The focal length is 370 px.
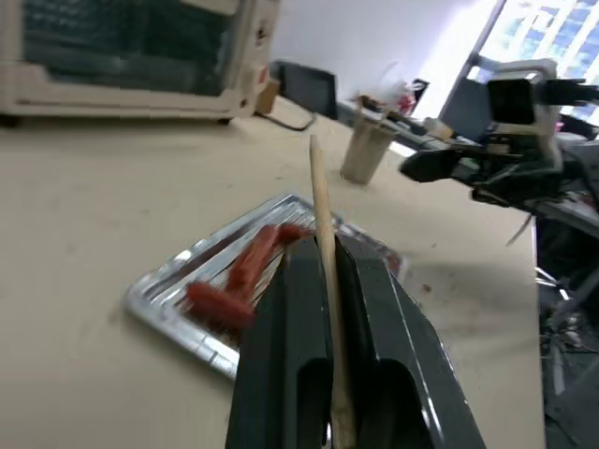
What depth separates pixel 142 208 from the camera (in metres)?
0.287

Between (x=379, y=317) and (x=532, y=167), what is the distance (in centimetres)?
31.4

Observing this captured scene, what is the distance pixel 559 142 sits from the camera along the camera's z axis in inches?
12.49

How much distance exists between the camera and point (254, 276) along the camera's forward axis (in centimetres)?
23.5

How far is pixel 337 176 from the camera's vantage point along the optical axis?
52.4 cm

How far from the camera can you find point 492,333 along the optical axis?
295mm

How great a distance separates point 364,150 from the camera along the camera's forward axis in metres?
0.516

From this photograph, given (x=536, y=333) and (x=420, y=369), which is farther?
(x=536, y=333)

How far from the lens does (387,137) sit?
506 mm

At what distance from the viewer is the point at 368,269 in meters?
0.075

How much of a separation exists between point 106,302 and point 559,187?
35.7cm

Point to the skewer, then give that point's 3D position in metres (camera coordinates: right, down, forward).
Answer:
[322, 210], at (0.008, -0.005, 0.110)

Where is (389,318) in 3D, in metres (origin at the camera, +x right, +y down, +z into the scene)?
(0.017, 0.016, 0.065)

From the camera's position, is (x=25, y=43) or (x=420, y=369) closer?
(x=420, y=369)

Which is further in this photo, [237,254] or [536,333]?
[536,333]

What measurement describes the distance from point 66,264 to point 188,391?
107mm

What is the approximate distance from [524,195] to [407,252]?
0.382 feet

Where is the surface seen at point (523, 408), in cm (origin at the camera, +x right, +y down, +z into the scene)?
(14.2, 11.3, 22.6)
